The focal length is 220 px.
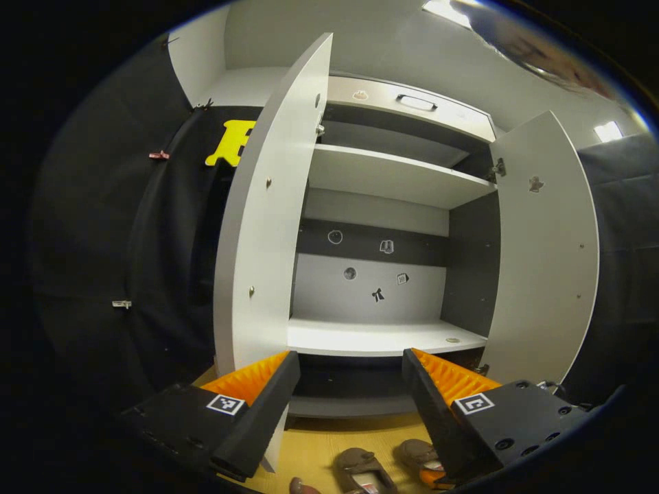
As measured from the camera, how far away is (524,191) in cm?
32.7

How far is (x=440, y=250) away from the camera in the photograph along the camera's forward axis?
0.67 meters

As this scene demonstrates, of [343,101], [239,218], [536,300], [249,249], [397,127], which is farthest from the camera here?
[397,127]

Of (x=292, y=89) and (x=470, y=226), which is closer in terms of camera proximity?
(x=292, y=89)

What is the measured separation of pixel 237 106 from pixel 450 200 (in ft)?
3.81

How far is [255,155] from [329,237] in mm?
535

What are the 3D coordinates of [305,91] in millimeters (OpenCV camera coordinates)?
(-37, -219, 206)

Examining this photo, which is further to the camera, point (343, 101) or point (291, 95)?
point (343, 101)

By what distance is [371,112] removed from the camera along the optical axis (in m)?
0.46

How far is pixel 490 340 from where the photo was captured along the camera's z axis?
1.191 ft

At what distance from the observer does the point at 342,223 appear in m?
0.68

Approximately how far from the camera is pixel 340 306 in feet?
2.13

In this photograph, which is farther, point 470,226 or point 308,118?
point 470,226

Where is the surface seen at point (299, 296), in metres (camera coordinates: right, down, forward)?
(-0.093, 0.171, 0.647)

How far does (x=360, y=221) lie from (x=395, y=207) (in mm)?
133

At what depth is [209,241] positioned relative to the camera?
2.585 ft

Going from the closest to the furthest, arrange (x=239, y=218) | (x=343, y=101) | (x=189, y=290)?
(x=239, y=218) < (x=343, y=101) < (x=189, y=290)

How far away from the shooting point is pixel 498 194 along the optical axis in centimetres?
42.1

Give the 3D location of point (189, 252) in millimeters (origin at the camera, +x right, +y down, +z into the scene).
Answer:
(-572, 23, 760)

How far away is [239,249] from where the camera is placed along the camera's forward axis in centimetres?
13.5

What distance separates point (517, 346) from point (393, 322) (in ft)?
1.26

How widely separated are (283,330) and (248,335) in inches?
7.06

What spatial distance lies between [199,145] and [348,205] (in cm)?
79.2
